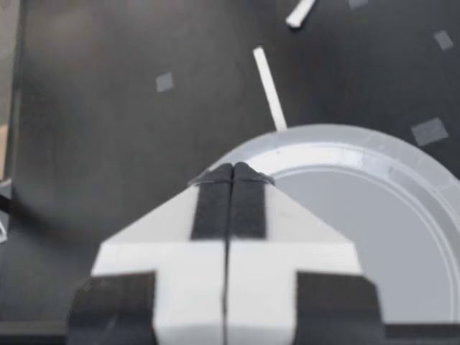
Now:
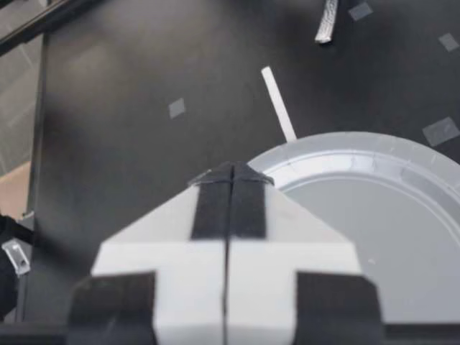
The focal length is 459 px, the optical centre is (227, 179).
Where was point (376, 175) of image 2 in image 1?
[364, 171]
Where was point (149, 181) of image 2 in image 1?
[134, 157]
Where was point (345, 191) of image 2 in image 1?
[332, 184]
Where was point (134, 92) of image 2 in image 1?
[119, 61]
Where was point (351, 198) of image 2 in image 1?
[337, 191]
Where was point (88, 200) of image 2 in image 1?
[69, 172]
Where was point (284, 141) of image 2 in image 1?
[274, 129]
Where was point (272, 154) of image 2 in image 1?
[261, 141]
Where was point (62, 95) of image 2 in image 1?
[41, 57]
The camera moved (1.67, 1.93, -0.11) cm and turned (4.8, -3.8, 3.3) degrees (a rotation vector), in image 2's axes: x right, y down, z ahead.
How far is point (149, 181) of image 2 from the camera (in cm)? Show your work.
Match in image 1: (134, 157)
Lens distortion: small
With the camera's turn undone = (134, 157) rotated by (-4.8, 3.8, -3.3) degrees = (165, 200)
Parallax in y = 200 - 181 = 19 px
Pixels from centre = 200 - 179 = 21 px
Depth = (focal length * move down - pixels from centre * move ahead) / parallax = (459 * 1.93 - 21 * (-0.11)) / 19 = (885.87 - (-2.31)) / 19 = 888.18 / 19 = 46.7 cm
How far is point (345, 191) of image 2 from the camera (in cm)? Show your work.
Match in image 1: (332, 184)
Lens distortion: small
With the camera's turn undone = (332, 184) rotated by (-4.8, 3.8, -3.3) degrees = (366, 216)
Parallax in y = 216 - 191 = 25 px
Pixels from centre = 216 - 179 = 37 px
Depth = (focal length * move down - pixels from centre * move ahead) / parallax = (459 * 1.93 - 37 * (-0.11)) / 25 = (885.87 - (-4.07)) / 25 = 889.94 / 25 = 35.6 cm
